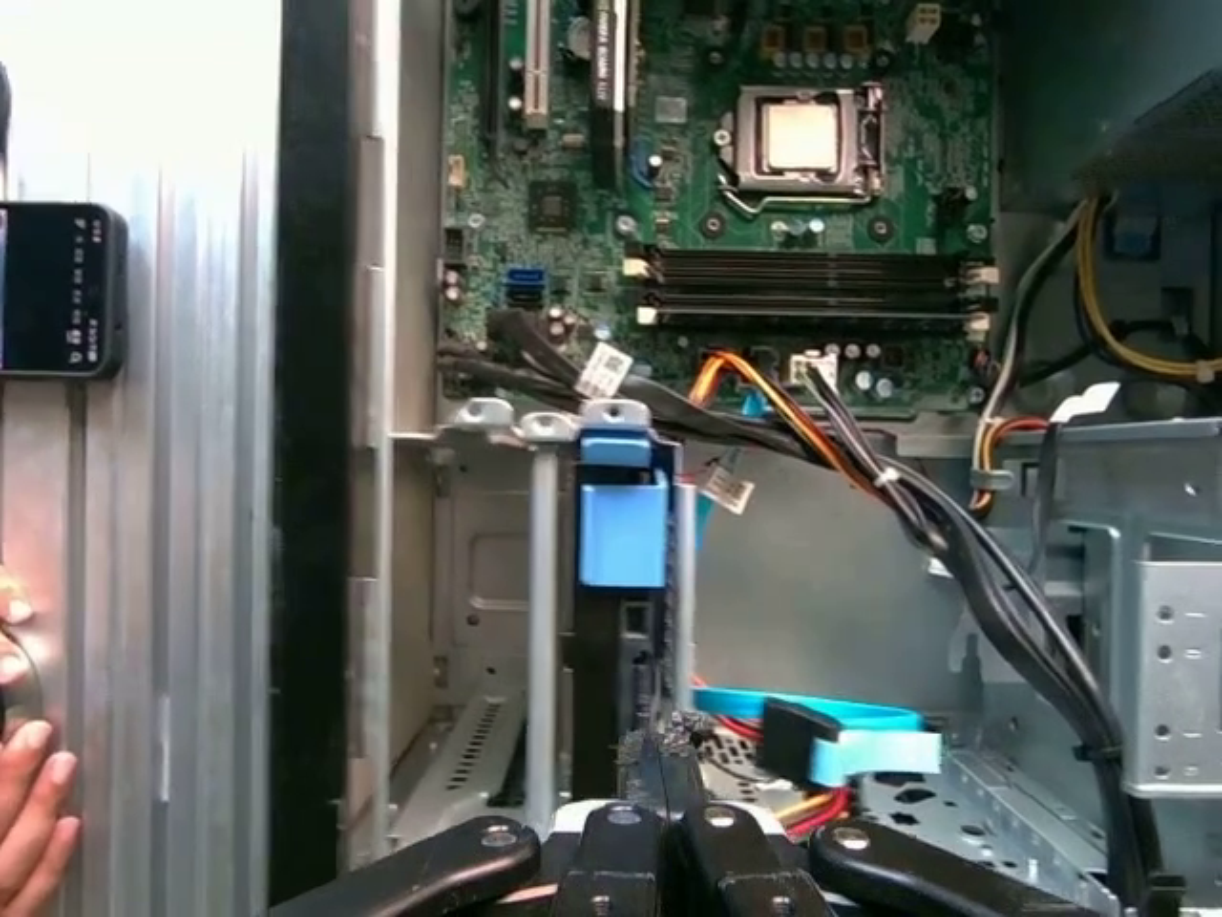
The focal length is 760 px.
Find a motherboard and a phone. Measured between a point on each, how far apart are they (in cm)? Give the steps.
Motherboard: pixel (684, 180), depth ≈ 33.3 cm
Phone: pixel (62, 249), depth ≈ 33.6 cm
Difference in the image plane ≈ 28.1 cm
Depth difference = 33.6 - 33.3 = 0.3 cm
Distance = √(difference in the image plane² + depth difference²) = √(28.1² + 0.3²) = 28.1 cm
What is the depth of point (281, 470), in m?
0.176
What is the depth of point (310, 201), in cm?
17.6
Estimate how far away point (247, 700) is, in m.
0.352
